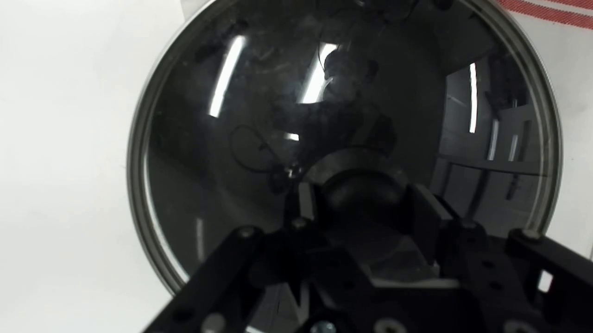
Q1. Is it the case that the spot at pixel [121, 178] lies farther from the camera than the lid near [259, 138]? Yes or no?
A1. Yes.

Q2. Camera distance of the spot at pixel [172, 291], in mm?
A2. 209 millimeters.

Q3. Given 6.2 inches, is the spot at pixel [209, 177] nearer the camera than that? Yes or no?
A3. No.

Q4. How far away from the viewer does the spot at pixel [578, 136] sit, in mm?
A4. 316 millimeters.

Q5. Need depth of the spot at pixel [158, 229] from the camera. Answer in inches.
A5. 8.3 inches.

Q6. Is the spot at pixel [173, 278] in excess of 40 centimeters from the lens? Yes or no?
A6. No.

